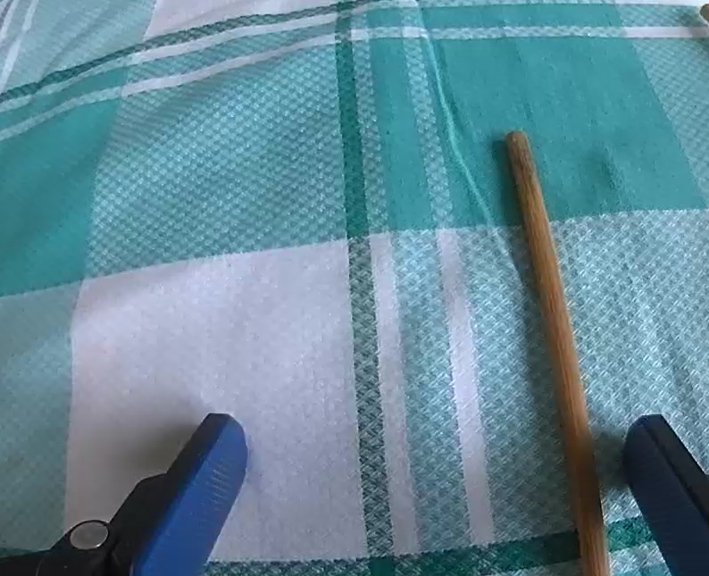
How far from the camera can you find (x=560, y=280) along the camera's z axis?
126mm

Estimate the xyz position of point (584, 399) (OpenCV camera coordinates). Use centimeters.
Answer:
(5.1, 2.5, 11.4)

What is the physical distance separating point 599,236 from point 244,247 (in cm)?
9.2

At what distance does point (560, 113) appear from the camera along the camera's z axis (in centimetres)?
14.8

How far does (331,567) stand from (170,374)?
60 mm

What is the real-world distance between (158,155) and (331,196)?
0.059 meters

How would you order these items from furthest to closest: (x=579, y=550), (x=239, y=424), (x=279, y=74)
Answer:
(x=279, y=74)
(x=239, y=424)
(x=579, y=550)

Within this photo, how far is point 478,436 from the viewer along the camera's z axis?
0.115 m

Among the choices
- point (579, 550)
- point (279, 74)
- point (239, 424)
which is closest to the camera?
point (579, 550)

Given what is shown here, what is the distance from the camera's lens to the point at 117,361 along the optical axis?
13.5cm

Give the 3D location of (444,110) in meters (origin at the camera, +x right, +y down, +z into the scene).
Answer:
(0.025, -0.052, 0.153)

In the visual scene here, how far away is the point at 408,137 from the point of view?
0.149m

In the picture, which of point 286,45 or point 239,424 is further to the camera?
point 286,45

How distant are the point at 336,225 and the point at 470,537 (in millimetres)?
82

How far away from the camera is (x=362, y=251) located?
5.41 inches

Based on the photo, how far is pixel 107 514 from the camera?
0.119 metres

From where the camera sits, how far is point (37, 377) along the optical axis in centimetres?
13.7

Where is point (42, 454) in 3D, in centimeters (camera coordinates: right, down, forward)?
(-8.6, 4.4, 12.7)

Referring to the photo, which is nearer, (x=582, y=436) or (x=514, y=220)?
(x=582, y=436)

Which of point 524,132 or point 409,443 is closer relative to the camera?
point 409,443

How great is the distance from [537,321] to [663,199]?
0.171ft

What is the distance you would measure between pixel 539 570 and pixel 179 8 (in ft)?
0.726

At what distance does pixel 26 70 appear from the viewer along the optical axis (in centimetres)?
19.5
